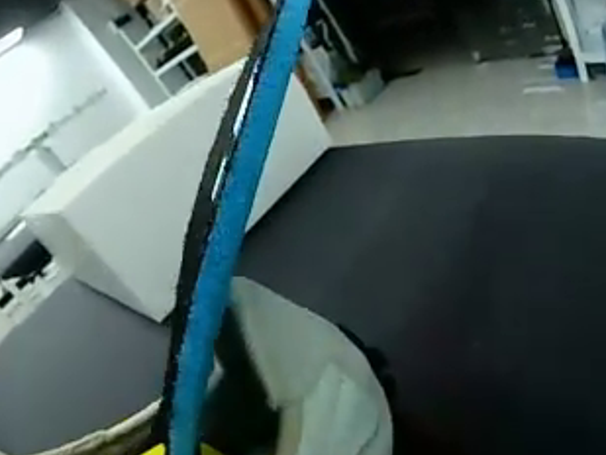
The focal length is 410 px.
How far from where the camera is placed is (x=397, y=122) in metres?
2.641

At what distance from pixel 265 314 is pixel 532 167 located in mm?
280

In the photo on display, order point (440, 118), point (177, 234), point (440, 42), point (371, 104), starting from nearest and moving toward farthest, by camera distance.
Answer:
point (177, 234)
point (440, 118)
point (371, 104)
point (440, 42)

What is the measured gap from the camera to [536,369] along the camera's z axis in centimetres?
17.2

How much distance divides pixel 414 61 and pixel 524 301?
3.849m

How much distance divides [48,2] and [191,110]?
204.18 inches

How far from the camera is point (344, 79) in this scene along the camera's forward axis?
328.5 cm

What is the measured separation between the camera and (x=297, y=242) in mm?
370

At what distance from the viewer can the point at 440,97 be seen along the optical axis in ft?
8.700

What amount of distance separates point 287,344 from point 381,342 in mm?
131

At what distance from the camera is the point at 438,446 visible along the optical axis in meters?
0.164

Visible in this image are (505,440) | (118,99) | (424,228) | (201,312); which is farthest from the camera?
(118,99)

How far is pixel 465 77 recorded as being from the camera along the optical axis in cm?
275.3

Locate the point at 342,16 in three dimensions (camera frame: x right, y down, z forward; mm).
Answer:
(447, -1824, 3295)

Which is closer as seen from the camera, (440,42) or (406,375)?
(406,375)

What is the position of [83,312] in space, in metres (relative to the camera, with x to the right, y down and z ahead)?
(-0.280, 0.106, 0.472)

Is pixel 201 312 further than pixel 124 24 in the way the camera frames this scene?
No

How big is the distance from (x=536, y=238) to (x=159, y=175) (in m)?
0.303

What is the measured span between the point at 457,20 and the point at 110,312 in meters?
3.829

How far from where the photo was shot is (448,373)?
0.195 m

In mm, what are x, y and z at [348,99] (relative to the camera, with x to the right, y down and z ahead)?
(405, -1038, 3271)

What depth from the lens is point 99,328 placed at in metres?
0.413
